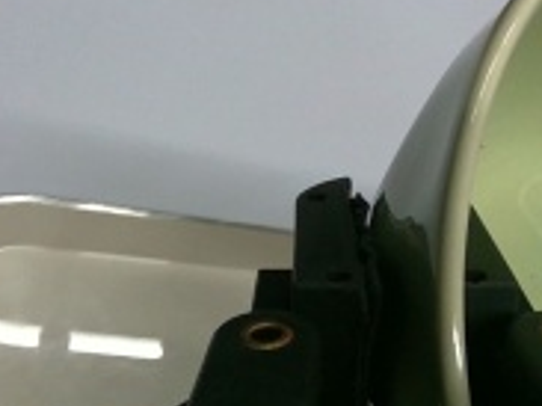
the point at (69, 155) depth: 232mm
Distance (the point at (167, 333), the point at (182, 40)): 133mm
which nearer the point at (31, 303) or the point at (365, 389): the point at (365, 389)
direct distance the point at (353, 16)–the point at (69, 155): 168mm
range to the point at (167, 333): 209mm
